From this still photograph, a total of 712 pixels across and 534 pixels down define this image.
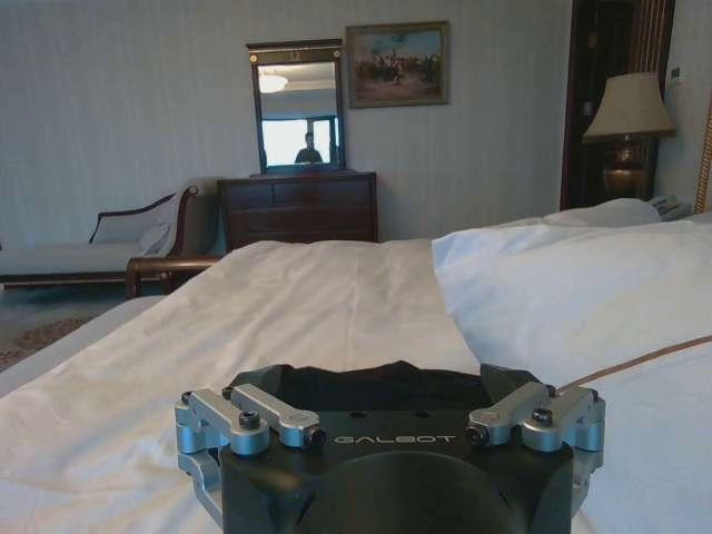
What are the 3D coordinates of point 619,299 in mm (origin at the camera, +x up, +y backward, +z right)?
(-24, -385, 230)

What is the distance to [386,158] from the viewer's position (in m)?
3.651

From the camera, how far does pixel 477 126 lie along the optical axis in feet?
11.765

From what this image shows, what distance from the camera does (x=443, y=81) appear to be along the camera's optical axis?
3.503 m

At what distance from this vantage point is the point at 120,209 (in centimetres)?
375.7

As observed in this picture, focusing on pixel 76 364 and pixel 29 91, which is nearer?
pixel 76 364

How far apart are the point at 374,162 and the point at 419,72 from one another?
0.787m

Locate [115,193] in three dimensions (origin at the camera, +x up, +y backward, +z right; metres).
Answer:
(0.678, -3.725, -2.071)

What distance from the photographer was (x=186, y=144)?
11.887 feet

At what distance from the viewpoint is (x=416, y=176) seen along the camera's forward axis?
3683 mm

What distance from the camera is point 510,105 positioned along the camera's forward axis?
3.545 meters

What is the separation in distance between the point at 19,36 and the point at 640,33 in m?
4.423

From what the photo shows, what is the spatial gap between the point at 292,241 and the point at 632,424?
3.097 m

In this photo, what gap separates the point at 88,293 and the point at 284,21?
2.651 m

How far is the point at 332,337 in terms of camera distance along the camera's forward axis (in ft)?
2.563

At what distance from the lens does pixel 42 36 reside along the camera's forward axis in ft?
11.278

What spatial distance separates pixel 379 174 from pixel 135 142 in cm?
204.9

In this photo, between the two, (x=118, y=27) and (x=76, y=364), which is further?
(x=118, y=27)

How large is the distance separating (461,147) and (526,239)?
3.269 meters

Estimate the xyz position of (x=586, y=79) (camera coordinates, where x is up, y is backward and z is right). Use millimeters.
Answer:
(1474, -3329, 1749)
